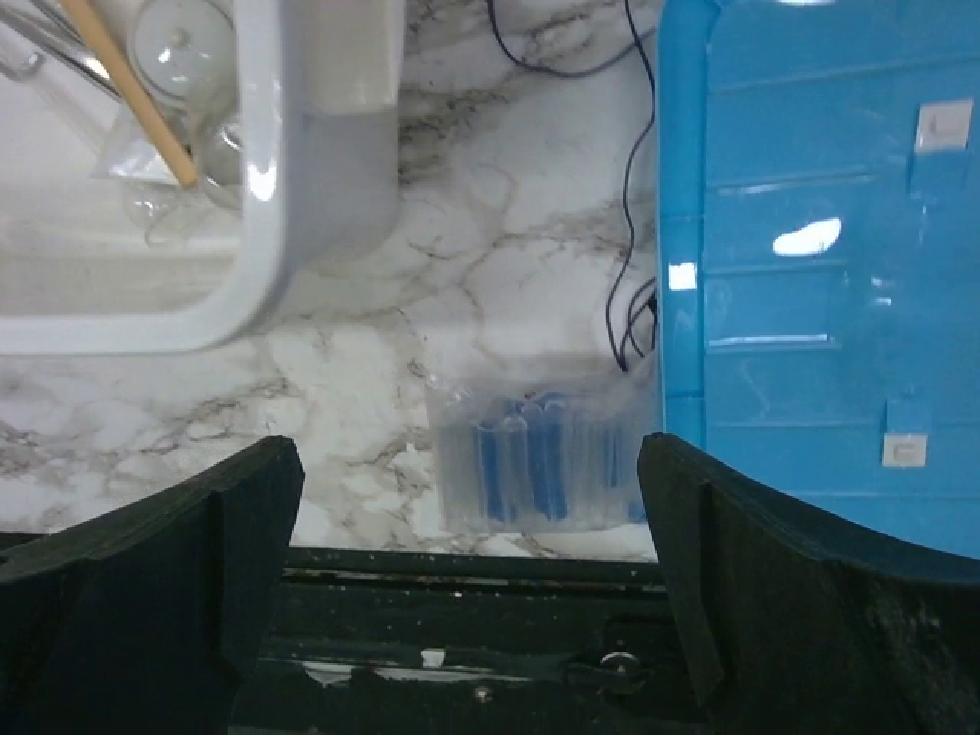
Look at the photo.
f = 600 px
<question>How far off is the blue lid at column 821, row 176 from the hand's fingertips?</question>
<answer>Approximately 22.5 centimetres</answer>
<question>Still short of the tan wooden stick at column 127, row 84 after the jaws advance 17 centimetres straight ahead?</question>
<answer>Yes</answer>
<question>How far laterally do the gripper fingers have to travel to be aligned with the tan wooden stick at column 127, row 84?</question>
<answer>Left 18.8 centimetres</answer>
